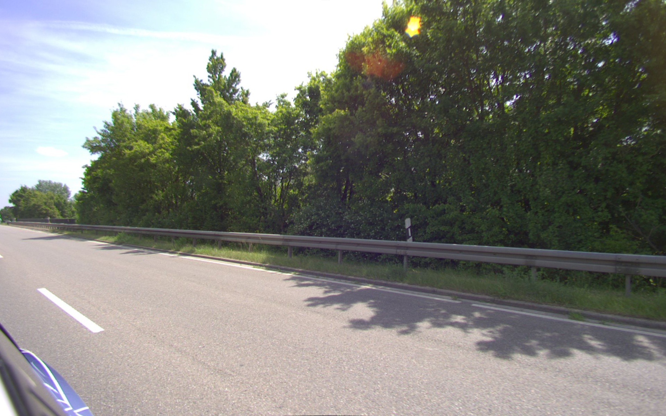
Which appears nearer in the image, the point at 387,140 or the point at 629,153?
the point at 629,153

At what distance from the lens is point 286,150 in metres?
15.0

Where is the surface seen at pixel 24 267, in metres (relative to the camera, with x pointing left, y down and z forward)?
(8.73, 1.70, 9.95)

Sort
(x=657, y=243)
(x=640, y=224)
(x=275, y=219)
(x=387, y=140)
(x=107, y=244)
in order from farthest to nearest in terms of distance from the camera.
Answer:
(x=107, y=244) > (x=275, y=219) > (x=387, y=140) > (x=640, y=224) > (x=657, y=243)

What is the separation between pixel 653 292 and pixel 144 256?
14.1 metres

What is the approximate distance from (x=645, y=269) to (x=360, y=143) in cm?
705

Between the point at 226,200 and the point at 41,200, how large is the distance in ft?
258

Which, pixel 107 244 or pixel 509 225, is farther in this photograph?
pixel 107 244

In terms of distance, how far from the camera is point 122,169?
26349mm

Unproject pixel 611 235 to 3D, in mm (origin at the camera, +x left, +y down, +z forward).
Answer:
(-7199, 717, 8772)

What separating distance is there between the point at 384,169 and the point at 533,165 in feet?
13.8

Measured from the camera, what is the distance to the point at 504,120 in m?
8.78

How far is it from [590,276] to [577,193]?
249 cm

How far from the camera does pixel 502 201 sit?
941cm

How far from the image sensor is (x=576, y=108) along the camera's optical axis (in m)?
7.65

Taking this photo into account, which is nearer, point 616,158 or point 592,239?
point 592,239

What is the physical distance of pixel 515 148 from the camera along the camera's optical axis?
8689mm

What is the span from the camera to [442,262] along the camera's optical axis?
31.8 feet

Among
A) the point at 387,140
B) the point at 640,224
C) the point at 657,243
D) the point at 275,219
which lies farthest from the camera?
the point at 275,219

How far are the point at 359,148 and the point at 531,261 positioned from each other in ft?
21.3

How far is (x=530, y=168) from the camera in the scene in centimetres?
877

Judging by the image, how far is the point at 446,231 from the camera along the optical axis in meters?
9.39

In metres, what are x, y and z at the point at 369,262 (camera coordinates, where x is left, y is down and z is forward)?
(-1.35, 1.76, 11.18)
